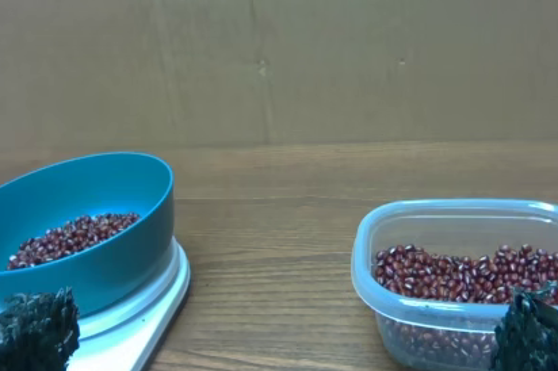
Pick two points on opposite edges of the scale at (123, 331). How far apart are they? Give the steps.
True span: about 4.5 cm
Edge pixels: (104, 310), (158, 343)
Span in the image = sqrt((158 - 104)^2 + (343 - 310)^2) = 63 px
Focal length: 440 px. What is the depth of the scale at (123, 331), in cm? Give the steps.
Distance = focal length * true span / span in the image = 440 * 4.5 / 63 = 31.4 cm
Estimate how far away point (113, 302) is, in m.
0.314
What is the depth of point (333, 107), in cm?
61.3
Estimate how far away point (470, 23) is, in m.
0.537
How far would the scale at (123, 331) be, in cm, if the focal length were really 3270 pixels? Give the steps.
Distance = focal length * true span / span in the image = 3270 * 4.5 / 63 = 233.6 cm
